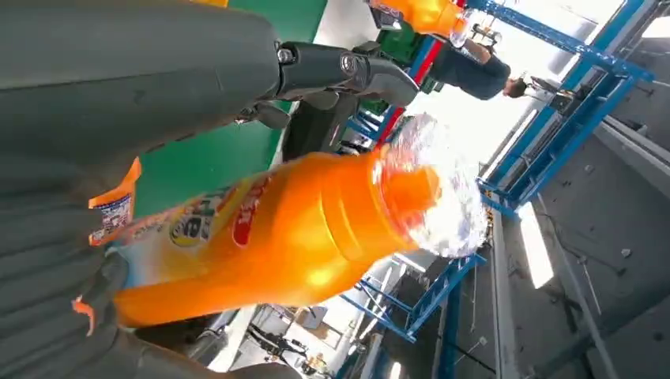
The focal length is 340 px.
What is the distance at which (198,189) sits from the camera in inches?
26.20

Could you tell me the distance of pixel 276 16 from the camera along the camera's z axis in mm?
576

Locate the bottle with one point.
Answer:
(299,229)
